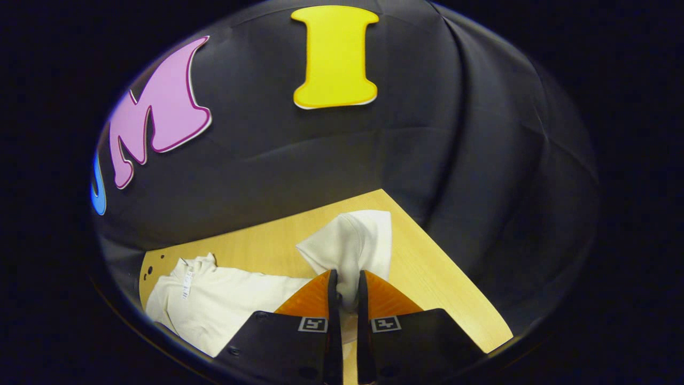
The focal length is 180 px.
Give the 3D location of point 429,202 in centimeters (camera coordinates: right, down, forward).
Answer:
(29.3, 2.2, 52.9)

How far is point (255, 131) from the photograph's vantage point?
0.266 meters

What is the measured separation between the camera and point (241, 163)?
29.8 cm

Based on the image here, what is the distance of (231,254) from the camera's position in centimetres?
36.6

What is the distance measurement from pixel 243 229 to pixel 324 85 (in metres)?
0.469

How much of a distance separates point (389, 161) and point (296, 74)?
1.074ft

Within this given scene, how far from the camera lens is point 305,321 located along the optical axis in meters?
0.061

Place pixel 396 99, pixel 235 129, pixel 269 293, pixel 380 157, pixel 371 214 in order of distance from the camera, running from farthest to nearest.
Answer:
pixel 380 157
pixel 396 99
pixel 269 293
pixel 235 129
pixel 371 214

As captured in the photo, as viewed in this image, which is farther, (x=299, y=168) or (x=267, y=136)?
(x=299, y=168)

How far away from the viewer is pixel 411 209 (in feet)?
1.831

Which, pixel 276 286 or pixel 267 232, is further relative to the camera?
pixel 267 232

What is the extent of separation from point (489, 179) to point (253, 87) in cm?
60.4

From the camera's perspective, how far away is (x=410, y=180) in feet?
1.608

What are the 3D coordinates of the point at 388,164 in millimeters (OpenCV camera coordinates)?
(123, -100, 446)

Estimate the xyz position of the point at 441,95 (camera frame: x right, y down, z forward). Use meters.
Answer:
(0.253, -0.299, 0.315)

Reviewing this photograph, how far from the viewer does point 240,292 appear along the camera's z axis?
0.270m

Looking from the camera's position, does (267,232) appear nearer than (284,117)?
No

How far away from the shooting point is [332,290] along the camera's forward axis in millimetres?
103

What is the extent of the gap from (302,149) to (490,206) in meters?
0.550

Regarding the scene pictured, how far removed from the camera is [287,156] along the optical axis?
33.2cm

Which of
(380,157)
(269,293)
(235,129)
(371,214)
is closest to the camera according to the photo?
(371,214)

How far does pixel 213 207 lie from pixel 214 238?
166mm

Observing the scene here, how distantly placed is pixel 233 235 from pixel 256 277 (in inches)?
7.55
